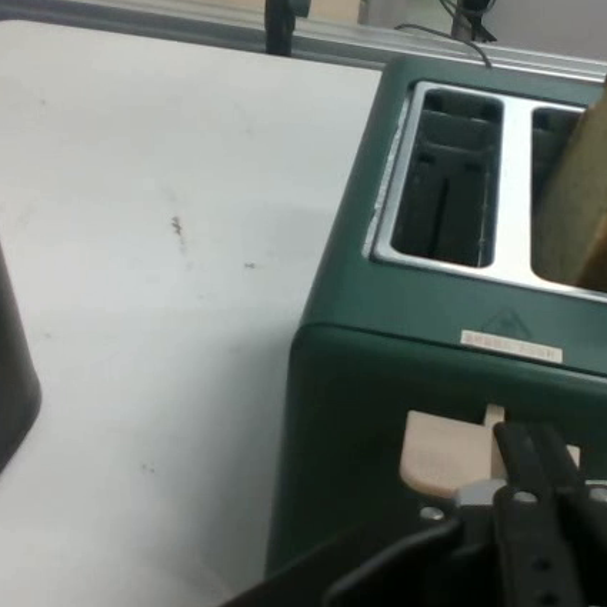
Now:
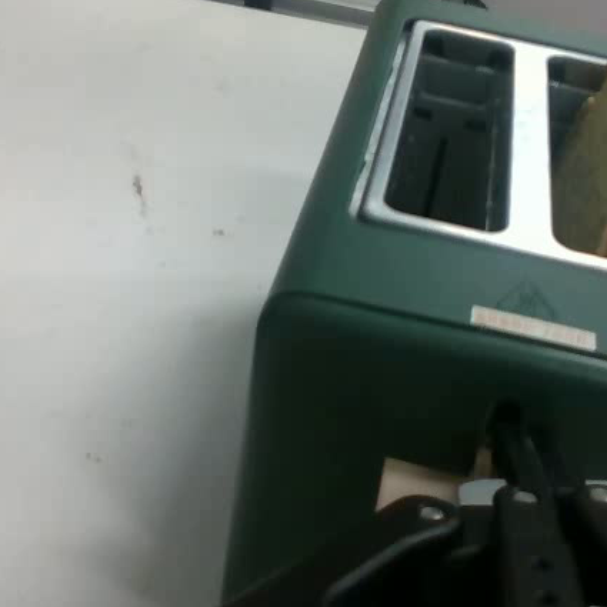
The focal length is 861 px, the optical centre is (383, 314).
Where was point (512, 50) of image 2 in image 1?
[501, 104]
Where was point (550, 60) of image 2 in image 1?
[535, 111]
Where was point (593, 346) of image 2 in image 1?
[560, 359]
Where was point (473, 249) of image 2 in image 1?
[464, 282]
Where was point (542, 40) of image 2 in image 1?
[527, 94]
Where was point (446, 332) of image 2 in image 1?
[440, 352]
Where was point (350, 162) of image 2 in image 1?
[363, 210]
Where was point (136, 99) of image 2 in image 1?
[171, 145]
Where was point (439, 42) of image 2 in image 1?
[438, 99]
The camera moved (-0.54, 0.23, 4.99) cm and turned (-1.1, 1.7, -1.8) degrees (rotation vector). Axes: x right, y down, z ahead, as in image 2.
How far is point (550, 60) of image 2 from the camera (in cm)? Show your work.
In image 1: (535, 111)
Lens distortion: small
Corrected for the turn = (535, 111) rotated by (1.1, -1.7, 1.8) degrees = (516, 99)
Disparity in y = 99 - 60 = 39 px
Pixels from centre = 99 - 314 = -215 px
Depth = (focal length * move down - pixels from centre * move ahead) / disparity = (861 * 0.23 - (-215) * 4.99) / 39 = (198.03 - (-1072.85)) / 39 = 1270.88 / 39 = 32.6 cm
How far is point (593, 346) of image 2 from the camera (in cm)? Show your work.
In image 1: (560, 359)
Lens distortion: small
Corrected for the turn = (560, 359) rotated by (1.1, -1.7, 1.8) degrees = (532, 347)
Disparity in x = 532 - 593 = -61 px
Pixels from centre = 532 - 383 = 149 px
Depth = (focal length * move right - pixels from centre * move ahead) / disparity = (861 * (-0.54) - 149 * 4.99) / (-61) = (-464.94 - 743.51) / (-61) = -1208.45 / (-61) = 19.8 cm
